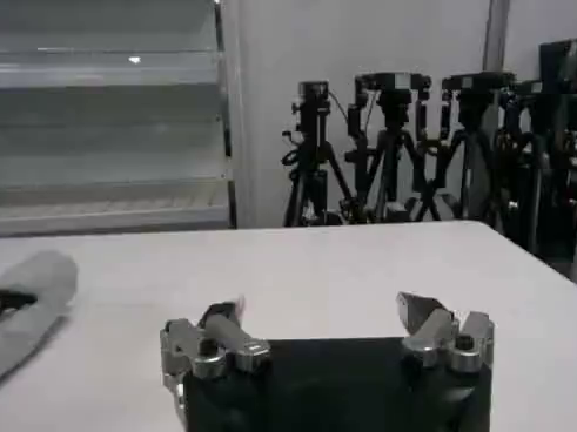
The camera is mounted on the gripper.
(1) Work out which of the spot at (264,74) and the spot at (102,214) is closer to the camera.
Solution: The spot at (102,214).
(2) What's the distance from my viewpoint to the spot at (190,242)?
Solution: 0.68 m.
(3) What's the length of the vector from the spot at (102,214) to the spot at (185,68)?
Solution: 0.44 m.
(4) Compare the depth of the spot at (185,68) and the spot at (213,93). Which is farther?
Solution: The spot at (213,93).
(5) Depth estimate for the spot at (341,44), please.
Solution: 1.55 m.
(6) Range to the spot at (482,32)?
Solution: 1.61 m.
